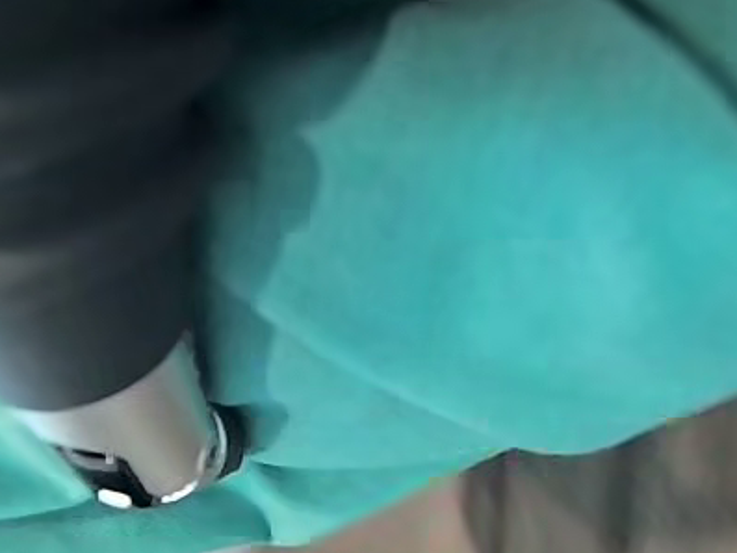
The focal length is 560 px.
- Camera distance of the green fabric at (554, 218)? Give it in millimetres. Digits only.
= 79
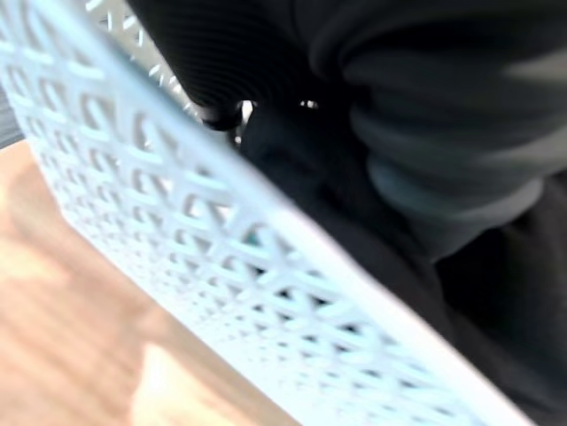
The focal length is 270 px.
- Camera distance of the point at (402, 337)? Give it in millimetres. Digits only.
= 100
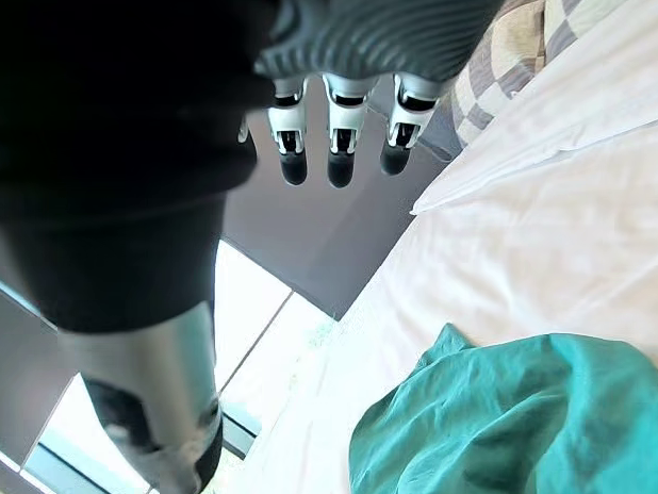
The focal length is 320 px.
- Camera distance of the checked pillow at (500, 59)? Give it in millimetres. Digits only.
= 782
